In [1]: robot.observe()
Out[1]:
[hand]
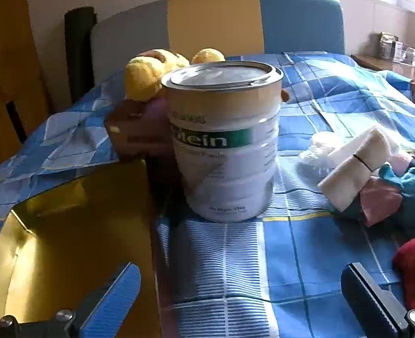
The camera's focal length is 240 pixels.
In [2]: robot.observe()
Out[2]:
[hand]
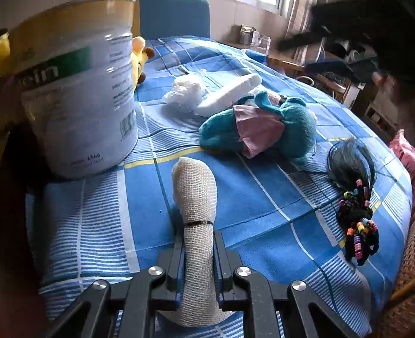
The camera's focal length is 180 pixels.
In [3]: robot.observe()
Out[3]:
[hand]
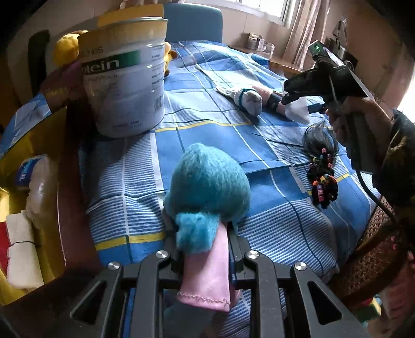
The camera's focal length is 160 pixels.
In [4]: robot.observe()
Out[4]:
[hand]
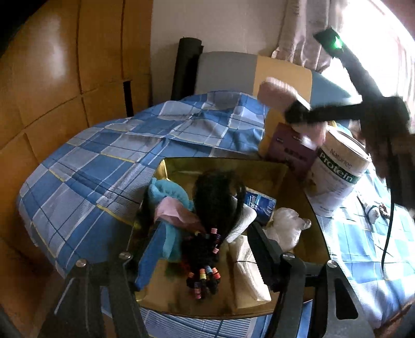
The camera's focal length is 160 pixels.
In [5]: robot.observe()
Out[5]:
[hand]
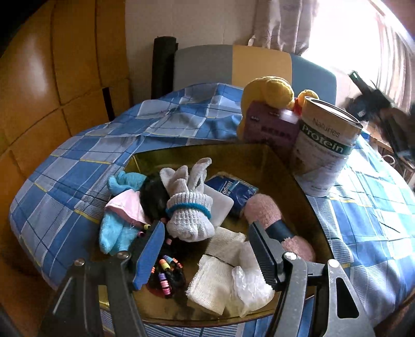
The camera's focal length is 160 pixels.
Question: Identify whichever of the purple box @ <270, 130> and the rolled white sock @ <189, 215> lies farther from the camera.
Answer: purple box

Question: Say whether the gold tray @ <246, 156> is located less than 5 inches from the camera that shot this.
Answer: No

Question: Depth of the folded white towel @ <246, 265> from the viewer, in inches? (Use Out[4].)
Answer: 7.2

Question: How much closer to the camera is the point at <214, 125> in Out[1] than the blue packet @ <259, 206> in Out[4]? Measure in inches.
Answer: 1.5

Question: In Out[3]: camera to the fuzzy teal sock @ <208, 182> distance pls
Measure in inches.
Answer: 3.6

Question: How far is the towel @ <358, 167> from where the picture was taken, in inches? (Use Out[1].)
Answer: 9.2

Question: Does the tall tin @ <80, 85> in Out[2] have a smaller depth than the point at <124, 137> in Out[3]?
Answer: Yes

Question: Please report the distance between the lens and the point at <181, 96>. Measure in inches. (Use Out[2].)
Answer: 9.7

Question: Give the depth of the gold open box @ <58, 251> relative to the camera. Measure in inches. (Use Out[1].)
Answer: 11.0

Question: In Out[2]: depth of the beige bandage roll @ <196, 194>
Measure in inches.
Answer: 4.6

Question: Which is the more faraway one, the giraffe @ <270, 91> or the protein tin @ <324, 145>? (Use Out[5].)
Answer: giraffe

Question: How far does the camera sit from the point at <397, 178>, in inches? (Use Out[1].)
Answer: 9.1

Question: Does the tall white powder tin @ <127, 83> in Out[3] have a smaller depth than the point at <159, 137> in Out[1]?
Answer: Yes

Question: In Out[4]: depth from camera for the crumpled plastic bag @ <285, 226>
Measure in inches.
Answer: 8.3

